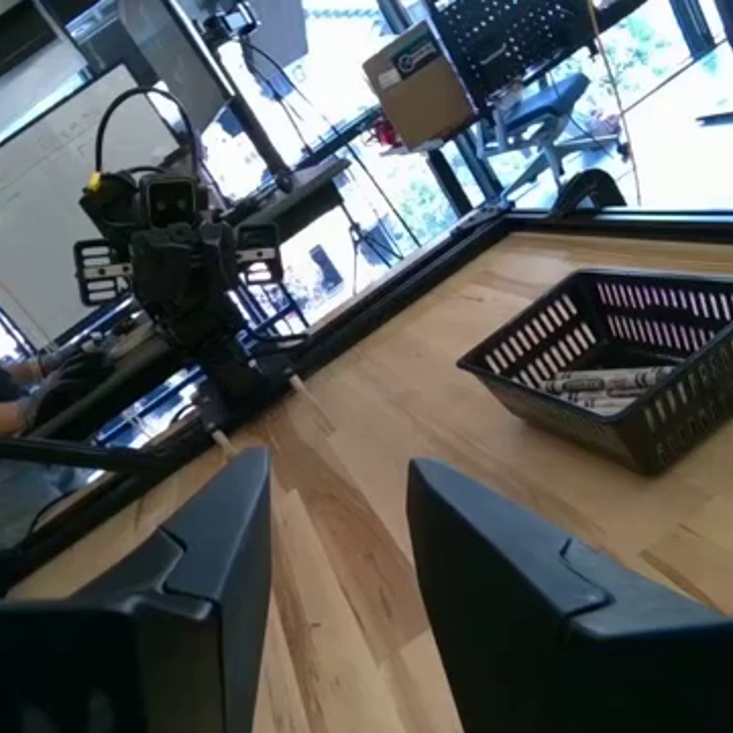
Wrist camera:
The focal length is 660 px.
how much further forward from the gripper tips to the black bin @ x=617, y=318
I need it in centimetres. 31.8 cm.
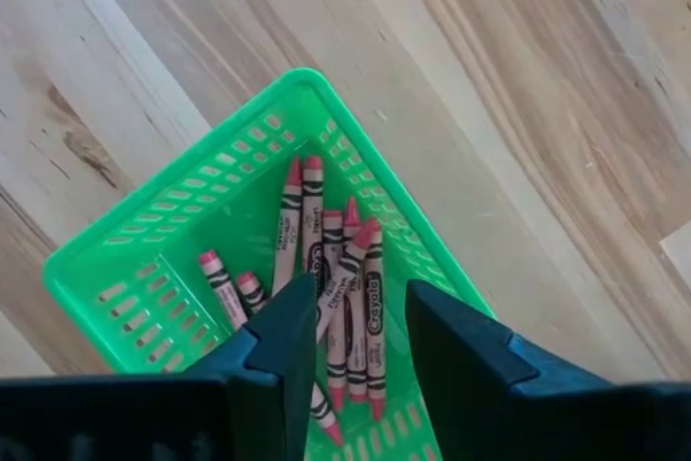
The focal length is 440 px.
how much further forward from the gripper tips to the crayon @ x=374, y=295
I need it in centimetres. 7.2 cm.
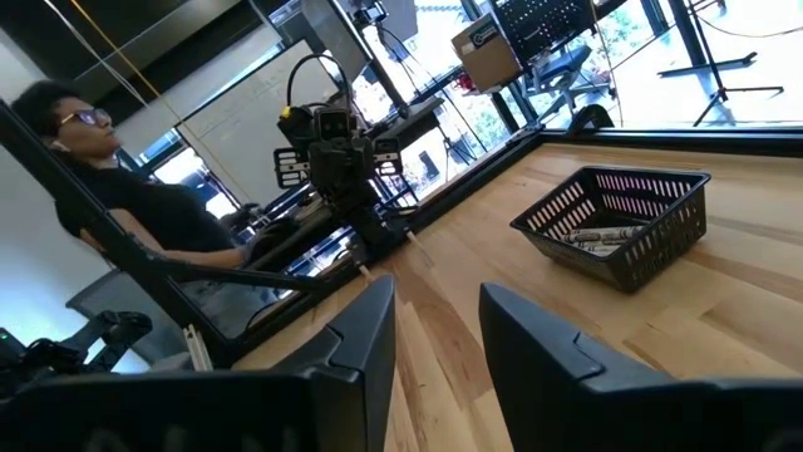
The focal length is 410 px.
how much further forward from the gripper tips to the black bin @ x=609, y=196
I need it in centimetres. 31.8 cm.
